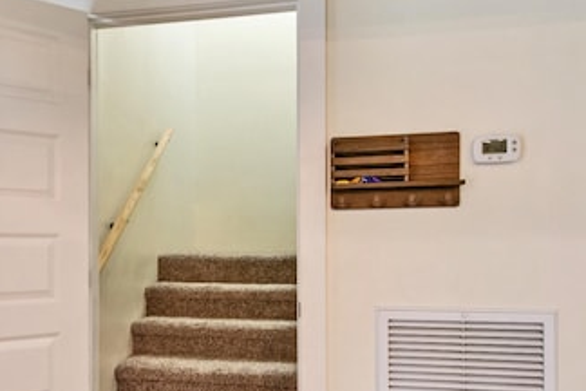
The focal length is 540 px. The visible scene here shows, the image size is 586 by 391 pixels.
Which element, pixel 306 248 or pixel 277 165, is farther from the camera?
pixel 277 165

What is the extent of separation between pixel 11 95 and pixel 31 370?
1007 mm

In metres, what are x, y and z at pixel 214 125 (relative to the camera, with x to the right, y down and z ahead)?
(-0.63, -0.53, 4.29)

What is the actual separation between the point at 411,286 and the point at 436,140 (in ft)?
1.70

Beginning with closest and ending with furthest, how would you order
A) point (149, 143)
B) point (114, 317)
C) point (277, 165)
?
1. point (114, 317)
2. point (149, 143)
3. point (277, 165)

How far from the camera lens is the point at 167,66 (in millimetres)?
3758

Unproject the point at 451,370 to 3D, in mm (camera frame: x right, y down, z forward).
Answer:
(544, 618, 1950)

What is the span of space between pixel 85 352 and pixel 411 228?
4.27ft

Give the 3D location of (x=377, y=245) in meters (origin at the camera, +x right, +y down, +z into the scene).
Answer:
(0.29, 0.19, 2.01)

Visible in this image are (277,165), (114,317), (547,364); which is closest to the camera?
(547,364)

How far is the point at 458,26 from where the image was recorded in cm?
207

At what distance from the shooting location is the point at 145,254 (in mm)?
3152

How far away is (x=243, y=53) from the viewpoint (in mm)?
4363

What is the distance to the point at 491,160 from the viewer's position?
2013mm

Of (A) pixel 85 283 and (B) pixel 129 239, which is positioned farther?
(B) pixel 129 239

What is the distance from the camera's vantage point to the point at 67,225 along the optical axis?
1.97 metres

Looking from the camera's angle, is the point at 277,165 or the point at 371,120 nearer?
the point at 371,120

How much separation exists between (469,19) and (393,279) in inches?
37.0

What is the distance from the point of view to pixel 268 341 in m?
2.76

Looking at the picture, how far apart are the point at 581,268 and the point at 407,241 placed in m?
0.57

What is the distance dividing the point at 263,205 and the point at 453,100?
2317 millimetres

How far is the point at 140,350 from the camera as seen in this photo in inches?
110

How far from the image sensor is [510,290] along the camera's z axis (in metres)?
1.98
